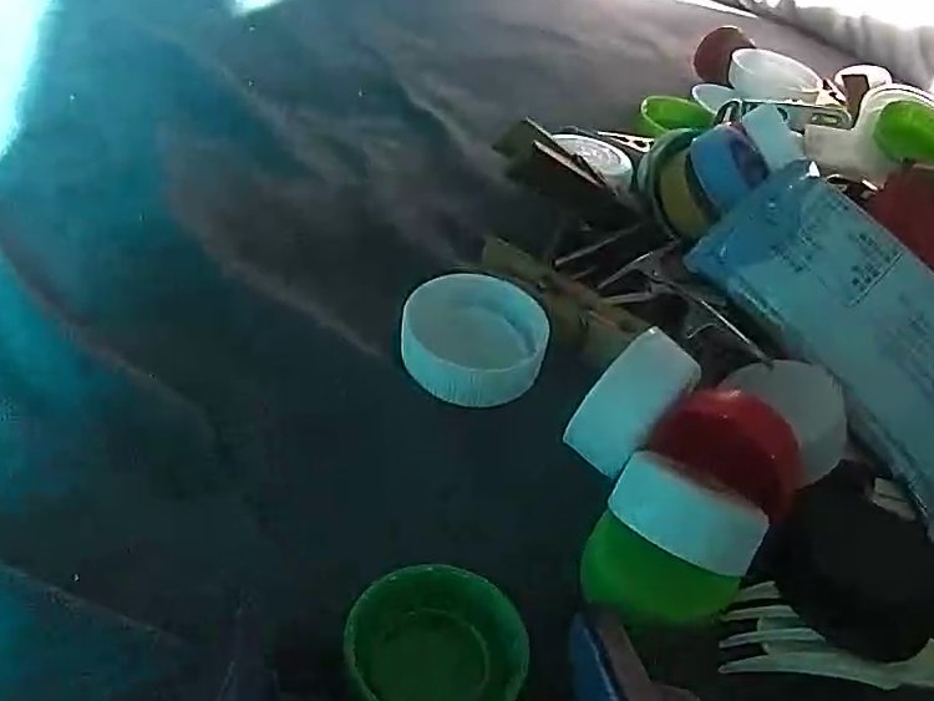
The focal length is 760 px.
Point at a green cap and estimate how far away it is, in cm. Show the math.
Location: (438, 649)
Endpoints: (343, 649), (529, 649)
Apparent size = 529 - 343 = 186 px
Real size ~ 3.0 cm
Distance from the camera = focal length * real size / apparent size = 760 * 3.0 / 186 = 12.3 cm
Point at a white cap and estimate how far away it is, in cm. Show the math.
Location: (476, 338)
Endpoints: (400, 341), (549, 341)
Apparent size = 549 - 400 = 149 px
Real size ~ 3.2 cm
Distance from the camera = focal length * real size / apparent size = 760 * 3.2 / 149 = 16.3 cm
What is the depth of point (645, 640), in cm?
12.8
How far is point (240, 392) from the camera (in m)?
0.155
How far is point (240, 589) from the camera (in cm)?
12.6
